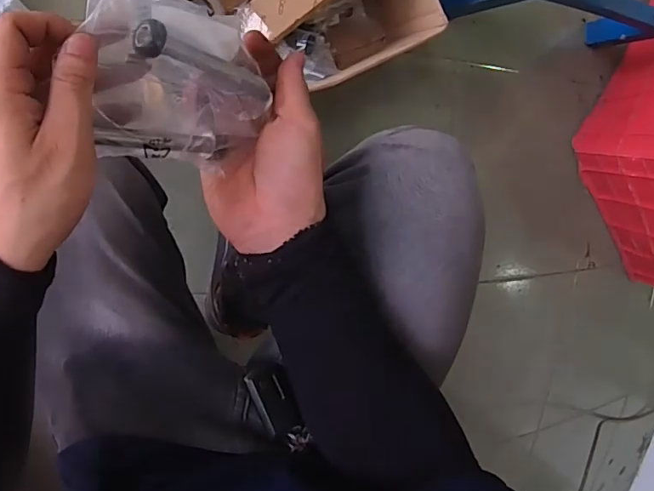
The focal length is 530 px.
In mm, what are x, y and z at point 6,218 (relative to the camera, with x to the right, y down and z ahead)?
(-152, -9, 219)

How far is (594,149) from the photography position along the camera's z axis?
0.97 meters

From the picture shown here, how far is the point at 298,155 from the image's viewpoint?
32.1 cm

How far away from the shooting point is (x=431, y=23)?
65.7cm

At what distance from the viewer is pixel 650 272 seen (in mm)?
1102

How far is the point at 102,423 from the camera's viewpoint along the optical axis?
1.328 ft

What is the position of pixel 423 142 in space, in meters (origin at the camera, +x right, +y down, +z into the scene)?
(0.072, -0.072, 0.375)

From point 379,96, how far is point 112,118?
665mm

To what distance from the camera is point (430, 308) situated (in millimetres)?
381

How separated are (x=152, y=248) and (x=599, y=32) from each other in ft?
3.37

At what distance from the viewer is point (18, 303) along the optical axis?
24.5cm

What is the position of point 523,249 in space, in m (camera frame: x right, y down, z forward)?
(0.423, 0.024, 1.072)

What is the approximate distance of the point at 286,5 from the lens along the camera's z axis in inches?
23.47

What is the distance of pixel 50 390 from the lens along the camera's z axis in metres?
0.41

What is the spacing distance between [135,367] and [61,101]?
25.2 centimetres

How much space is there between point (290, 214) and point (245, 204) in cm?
3.0
